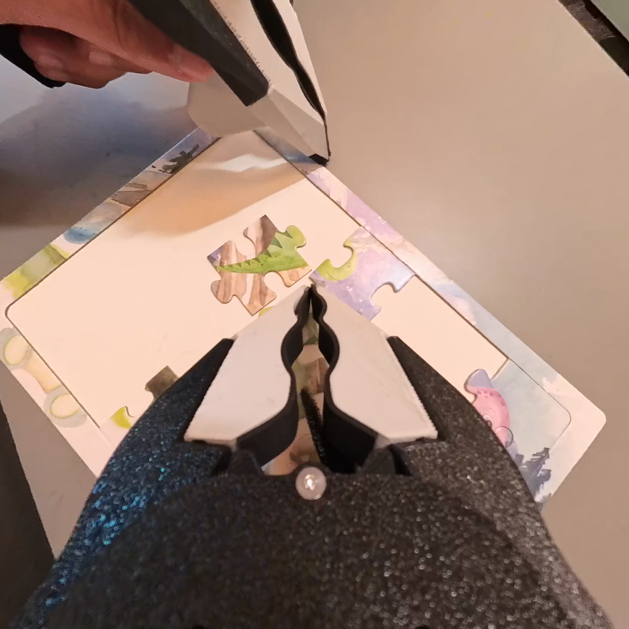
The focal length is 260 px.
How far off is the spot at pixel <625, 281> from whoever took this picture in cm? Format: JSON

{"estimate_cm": 16.2}

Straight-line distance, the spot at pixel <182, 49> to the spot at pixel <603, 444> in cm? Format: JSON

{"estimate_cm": 27.6}

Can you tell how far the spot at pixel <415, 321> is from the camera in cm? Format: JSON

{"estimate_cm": 15.7}

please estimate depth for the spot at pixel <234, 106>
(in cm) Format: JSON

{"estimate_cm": 13.2}

